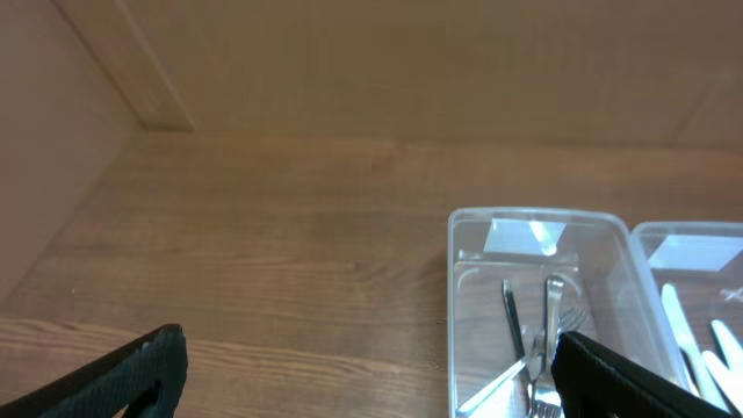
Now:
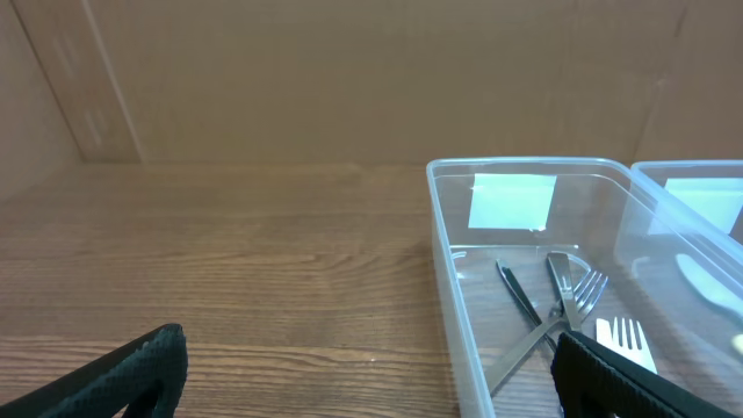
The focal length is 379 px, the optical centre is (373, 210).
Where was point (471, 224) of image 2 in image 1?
[486, 249]
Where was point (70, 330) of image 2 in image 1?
[186, 329]
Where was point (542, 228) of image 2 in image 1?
[550, 254]
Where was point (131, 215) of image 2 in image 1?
[200, 205]
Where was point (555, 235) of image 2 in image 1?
[560, 259]
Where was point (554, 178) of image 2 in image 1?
[563, 225]
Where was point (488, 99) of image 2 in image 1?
[527, 88]
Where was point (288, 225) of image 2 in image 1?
[331, 225]
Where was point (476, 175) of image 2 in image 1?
[493, 220]
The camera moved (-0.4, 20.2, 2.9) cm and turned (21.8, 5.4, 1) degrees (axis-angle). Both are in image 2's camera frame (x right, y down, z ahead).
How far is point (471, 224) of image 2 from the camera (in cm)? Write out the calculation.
Same point in image 1: (486, 249)
Lens distortion: small
Without the rotation = (486, 249) rotated by (-21.8, -5.4, -1) degrees = (461, 404)
Disparity in y = 404 - 224 = 180 px
Pixels from centre = 404 - 210 = 194 px
Depth = (focal length · move down - pixels from centre · move ahead) / disparity = (379 · 20.2 - 194 · 2.9) / 180 = (7655.8 - 562.6) / 180 = 7093.2 / 180 = 39.4 cm
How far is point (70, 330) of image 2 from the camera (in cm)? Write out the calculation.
Same point in image 1: (186, 329)
Lens distortion: small
Without the rotation = (186, 329) rotated by (-21.8, -5.4, -1) degrees = (90, 540)
Disparity in y = 540 - 330 = 210 px
Pixels from centre = 540 - 210 = 330 px
Depth = (focal length · move down - pixels from centre · move ahead) / disparity = (379 · 20.2 - 330 · 2.9) / 210 = (7655.8 - 957) / 210 = 6698.8 / 210 = 31.9 cm
